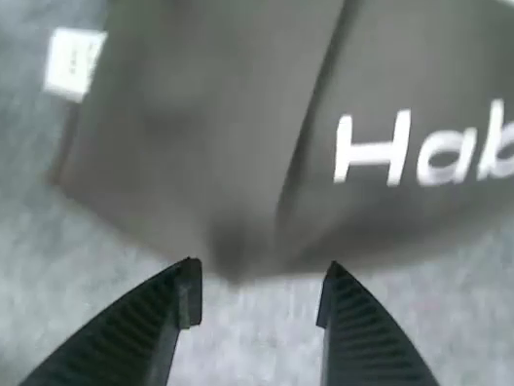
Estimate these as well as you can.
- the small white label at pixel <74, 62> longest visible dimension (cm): 2.4
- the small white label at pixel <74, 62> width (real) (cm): 1.6
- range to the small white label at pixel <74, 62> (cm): 14.2
